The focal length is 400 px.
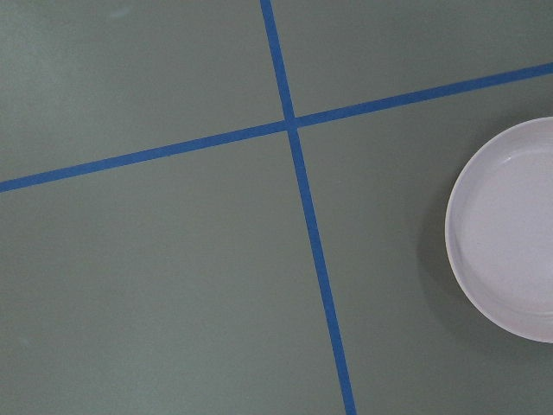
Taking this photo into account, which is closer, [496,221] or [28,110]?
[496,221]

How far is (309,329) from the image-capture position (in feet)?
1.271

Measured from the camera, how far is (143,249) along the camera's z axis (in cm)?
39.4

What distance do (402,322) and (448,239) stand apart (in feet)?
0.303

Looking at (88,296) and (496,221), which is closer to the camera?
(496,221)

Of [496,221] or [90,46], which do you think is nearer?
[496,221]

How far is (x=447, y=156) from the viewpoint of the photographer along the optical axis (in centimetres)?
38.0

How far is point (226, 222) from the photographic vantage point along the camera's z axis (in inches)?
15.38

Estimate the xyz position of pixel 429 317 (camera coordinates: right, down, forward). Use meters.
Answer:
(0.146, 0.103, 0.382)

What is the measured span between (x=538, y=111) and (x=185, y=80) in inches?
13.30

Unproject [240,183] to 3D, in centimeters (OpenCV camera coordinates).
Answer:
(-3.5, -2.5, 39.0)

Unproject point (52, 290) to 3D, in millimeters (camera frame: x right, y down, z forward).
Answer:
(-223, 81, 399)

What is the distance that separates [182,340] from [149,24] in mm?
311

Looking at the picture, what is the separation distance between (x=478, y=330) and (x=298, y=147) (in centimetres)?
24.4

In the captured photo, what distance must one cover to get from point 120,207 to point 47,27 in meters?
0.194

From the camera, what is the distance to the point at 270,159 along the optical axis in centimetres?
38.8

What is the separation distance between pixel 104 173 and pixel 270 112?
0.174 metres

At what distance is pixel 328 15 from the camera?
15.15 inches

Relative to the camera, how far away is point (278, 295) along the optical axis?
0.388 meters

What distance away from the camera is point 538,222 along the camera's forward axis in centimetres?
36.9

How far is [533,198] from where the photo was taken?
1.211 ft
